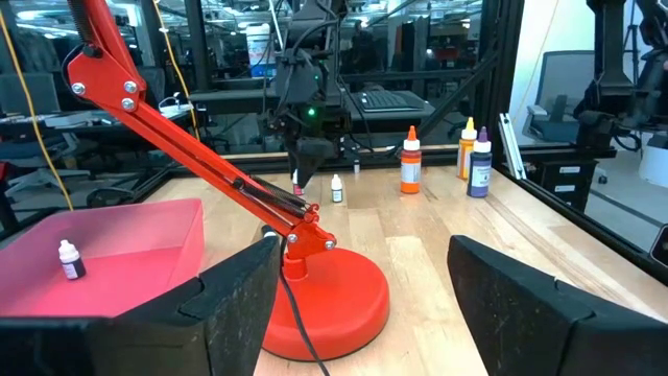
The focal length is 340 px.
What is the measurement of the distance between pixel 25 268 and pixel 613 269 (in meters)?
0.687

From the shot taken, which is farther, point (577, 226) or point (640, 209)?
point (640, 209)

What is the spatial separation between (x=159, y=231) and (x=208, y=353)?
1.516ft

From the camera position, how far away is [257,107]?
4.151ft

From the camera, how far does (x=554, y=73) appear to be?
113.88 inches

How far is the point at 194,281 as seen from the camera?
0.072m

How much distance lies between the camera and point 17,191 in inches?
116.71

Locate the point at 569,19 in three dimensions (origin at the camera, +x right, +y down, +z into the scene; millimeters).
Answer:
(1968, -1453, 2830)

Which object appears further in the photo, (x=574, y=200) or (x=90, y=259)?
(x=574, y=200)

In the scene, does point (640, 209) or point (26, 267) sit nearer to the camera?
point (26, 267)

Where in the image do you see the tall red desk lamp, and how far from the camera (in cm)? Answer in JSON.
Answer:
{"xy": [313, 303], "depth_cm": 31.1}

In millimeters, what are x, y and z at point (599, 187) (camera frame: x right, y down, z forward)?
(2387, -32, 3038)

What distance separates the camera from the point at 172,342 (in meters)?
0.049

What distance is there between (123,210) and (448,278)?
424mm

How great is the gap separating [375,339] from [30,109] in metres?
2.488

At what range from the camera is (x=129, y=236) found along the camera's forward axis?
0.457 meters

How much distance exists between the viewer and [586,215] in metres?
0.511

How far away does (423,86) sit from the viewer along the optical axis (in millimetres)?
3335
